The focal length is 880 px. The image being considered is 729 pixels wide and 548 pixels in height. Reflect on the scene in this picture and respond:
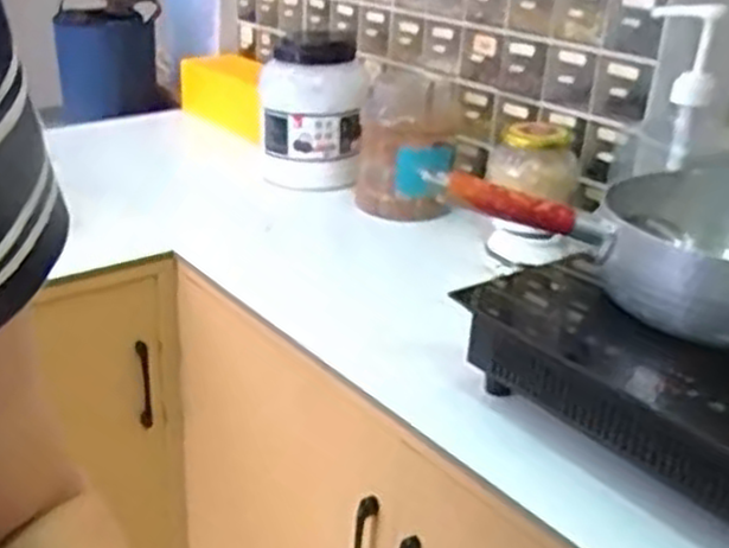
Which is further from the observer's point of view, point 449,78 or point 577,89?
point 449,78

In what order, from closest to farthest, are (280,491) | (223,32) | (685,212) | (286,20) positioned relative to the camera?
(685,212) < (280,491) < (286,20) < (223,32)

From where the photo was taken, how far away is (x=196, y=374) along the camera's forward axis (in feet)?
3.61

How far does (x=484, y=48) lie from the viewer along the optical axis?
1286 mm

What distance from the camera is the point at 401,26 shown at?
1.40m

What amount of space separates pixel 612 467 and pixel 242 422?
470mm

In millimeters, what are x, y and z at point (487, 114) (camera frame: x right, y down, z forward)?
(172, -226, 1296)

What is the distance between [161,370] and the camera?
3.709ft

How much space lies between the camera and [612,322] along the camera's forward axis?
767 millimetres

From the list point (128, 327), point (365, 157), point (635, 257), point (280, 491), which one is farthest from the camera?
point (365, 157)

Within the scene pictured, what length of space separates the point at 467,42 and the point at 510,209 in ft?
2.07

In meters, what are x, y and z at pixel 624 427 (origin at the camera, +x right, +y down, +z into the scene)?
(0.192, 0.115, 0.684)

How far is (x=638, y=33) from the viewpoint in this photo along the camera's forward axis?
105.3 cm

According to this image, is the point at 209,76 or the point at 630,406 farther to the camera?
the point at 209,76

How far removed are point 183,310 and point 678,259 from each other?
2.039 feet

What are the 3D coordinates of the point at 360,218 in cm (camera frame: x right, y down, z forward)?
(-0.7, -7.7, 125.2)

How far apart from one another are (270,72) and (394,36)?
0.21 m

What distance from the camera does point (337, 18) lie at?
1502 millimetres

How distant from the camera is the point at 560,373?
716 millimetres

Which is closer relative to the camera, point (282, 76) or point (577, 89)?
point (577, 89)

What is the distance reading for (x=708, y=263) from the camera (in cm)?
68.7

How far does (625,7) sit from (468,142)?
28.0cm

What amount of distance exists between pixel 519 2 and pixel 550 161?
0.25 metres
